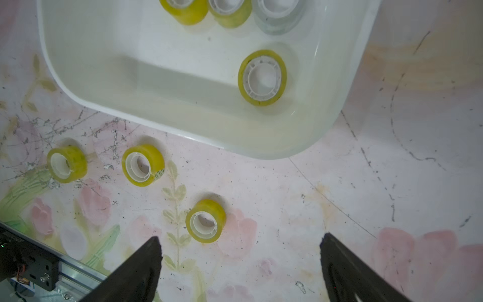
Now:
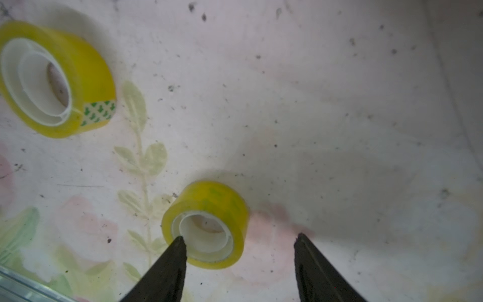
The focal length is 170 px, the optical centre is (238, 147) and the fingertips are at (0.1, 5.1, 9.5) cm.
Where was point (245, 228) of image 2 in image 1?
[224, 221]
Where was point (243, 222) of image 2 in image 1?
[222, 218]
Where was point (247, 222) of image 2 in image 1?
[224, 219]
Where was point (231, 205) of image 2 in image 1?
[216, 209]
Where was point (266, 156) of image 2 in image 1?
[228, 186]
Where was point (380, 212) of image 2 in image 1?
[281, 208]
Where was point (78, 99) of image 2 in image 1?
[153, 170]
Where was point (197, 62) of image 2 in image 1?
[196, 151]
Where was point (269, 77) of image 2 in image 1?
[224, 155]
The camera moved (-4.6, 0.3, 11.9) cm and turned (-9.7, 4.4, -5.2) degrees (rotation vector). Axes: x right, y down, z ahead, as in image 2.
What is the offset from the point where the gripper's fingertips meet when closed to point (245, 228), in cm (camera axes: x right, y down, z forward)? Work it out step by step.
In image 1: (224, 221)
Lens distortion: small, but non-square pixels can throw off triangulation
Depth ≈ 10.0 cm
Right of the camera ≈ 0.4 cm
Down from the camera ≈ 4.4 cm
Offset = (right, down, depth) − fingertips = (0.4, 4.4, 10.0) − (0.1, 5.1, 9.5) = (0.3, -0.7, 0.5) cm
If I closed now, would that point be between the fingertips? maybe
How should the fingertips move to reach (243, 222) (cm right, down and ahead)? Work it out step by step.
In image 1: (222, 218)
Lens distortion: small
Corrected for the turn = (222, 218) rotated by (9.7, -4.4, 5.2) degrees = (205, 185)
Shift in x = 205 − 243 = -38 px
Pixels from centre = 205 − 238 = -33 px
Depth = (focal length × move right − pixels from centre × move ahead) ÷ shift = (170 × (-4.6) − (-33) × 11.9) ÷ (-38) = (-782 − (-392.7)) ÷ (-38) = -389.3 ÷ (-38) = 10.2 cm
Right of the camera ≈ 0.3 cm
Down from the camera ≈ 4.2 cm
Offset = (right, down, depth) − fingertips = (0.3, 4.2, 10.2) − (0.1, 5.1, 9.5) = (0.2, -0.9, 0.7) cm
If I closed now, would that point be between the fingertips? maybe
